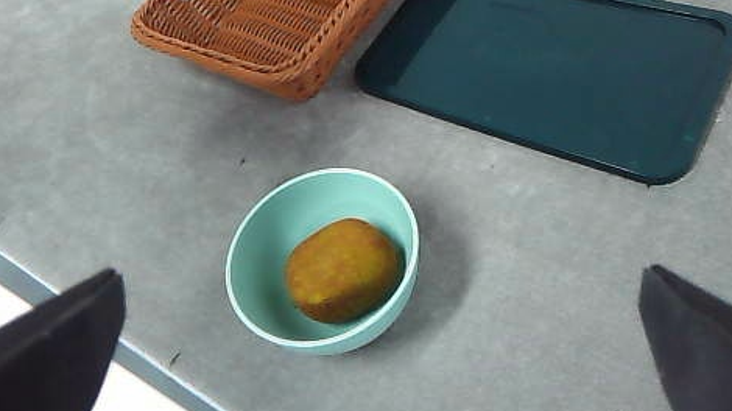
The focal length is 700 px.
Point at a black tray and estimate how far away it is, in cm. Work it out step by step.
Pixel: (553, 69)
Edge pixels: (400, 8), (719, 109)
Span in pixels = √((719 - 400)² + (109 - 8)²) = 335 px
Actual span ≈ 27.0 cm
Distance from the camera = focal length × actual span / span in pixels = 700 × 27.0 / 335 = 56.4 cm
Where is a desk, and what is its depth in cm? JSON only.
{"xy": [556, 265], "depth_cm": 44.1}
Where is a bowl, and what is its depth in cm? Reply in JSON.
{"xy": [254, 287], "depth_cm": 43.9}
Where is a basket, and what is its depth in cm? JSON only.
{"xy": [237, 7], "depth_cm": 66.6}
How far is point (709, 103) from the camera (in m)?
0.48
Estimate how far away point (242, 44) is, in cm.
63.1
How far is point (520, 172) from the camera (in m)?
0.49
